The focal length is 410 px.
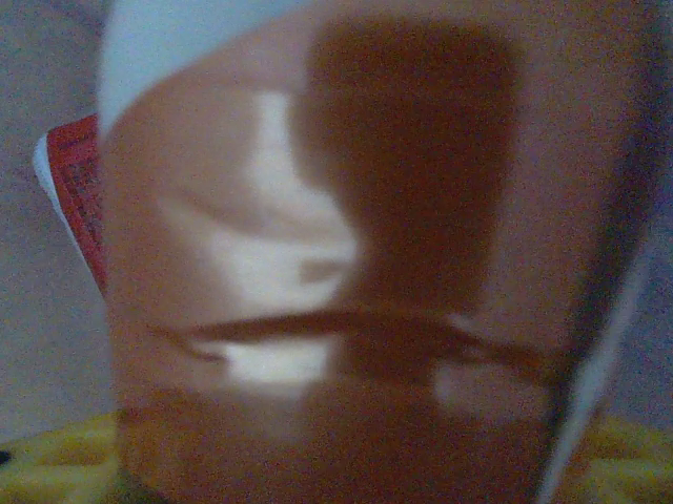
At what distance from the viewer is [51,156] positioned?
0.391 ft

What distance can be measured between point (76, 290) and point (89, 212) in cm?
10.5

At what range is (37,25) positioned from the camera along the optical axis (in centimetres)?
18.6

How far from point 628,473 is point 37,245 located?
0.800 feet

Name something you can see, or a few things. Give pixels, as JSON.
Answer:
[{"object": "blurred brown bottle", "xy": [347, 263]}]

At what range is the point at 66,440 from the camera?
0.227ft

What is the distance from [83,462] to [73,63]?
18.7cm

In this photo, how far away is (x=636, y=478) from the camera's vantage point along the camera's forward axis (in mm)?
58

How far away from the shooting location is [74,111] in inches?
7.54

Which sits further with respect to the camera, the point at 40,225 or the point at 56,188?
the point at 40,225

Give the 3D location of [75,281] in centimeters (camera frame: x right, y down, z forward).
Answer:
(-13.3, 1.5, 20.6)

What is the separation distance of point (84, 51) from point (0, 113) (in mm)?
52

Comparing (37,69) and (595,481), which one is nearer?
(595,481)

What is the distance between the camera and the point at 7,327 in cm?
21.3

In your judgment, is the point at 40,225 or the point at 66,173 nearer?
the point at 66,173

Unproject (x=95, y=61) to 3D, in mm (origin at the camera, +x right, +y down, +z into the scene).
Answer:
(-112, -88, 187)

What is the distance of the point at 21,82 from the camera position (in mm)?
191

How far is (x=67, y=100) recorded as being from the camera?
191 mm
